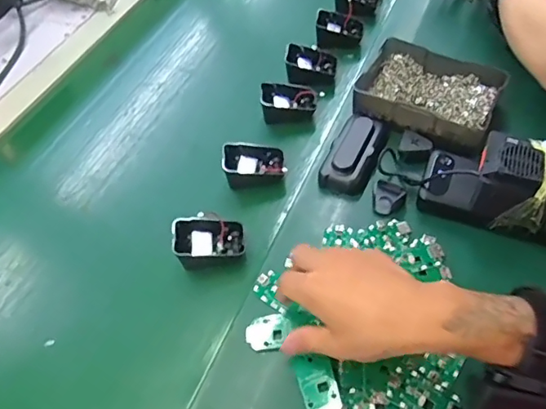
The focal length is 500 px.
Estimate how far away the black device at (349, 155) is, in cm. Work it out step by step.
Opposite edges: (372, 118), (335, 192)
Actual size ≈ 9.3 cm
Size in pixels = √((372 - 335)² + (192 - 118)²) = 83 px
Depth = focal length × actual size / size in pixels = 500 × 9.3 / 83 = 56.0 cm
